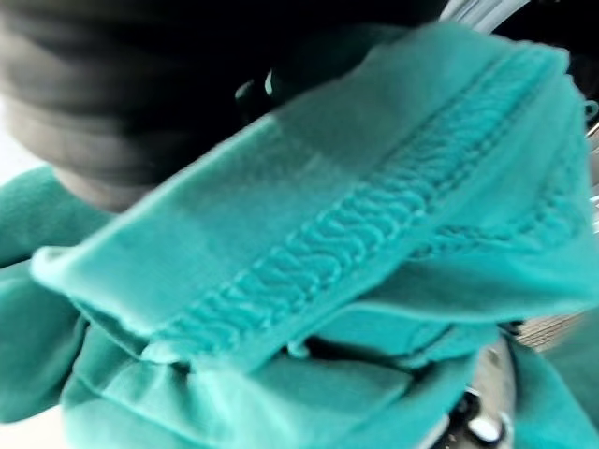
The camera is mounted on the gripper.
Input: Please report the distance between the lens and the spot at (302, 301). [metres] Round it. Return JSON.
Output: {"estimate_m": 0.08}
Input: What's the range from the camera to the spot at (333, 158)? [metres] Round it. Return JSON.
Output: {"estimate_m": 0.08}
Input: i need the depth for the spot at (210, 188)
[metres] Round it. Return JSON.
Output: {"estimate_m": 0.08}
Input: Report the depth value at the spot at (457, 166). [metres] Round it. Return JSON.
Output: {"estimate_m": 0.07}
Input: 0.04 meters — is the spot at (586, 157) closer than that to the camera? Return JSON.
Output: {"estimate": false}
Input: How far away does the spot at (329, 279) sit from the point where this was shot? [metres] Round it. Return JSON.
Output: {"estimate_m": 0.08}
